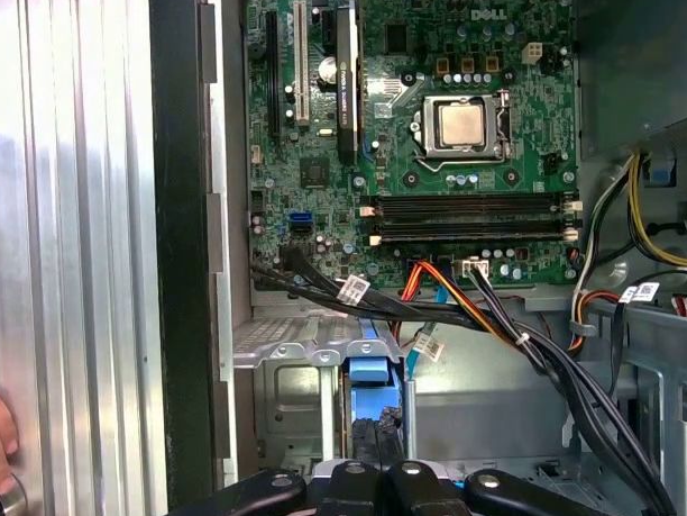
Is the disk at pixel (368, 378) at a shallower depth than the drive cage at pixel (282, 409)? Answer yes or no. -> yes
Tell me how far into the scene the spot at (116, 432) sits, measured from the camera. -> 34.8 centimeters
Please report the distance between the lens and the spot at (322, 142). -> 33.0 centimeters
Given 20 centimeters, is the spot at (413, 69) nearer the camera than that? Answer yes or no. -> no
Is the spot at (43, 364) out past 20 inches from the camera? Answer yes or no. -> no
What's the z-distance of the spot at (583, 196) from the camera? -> 34.0 centimeters
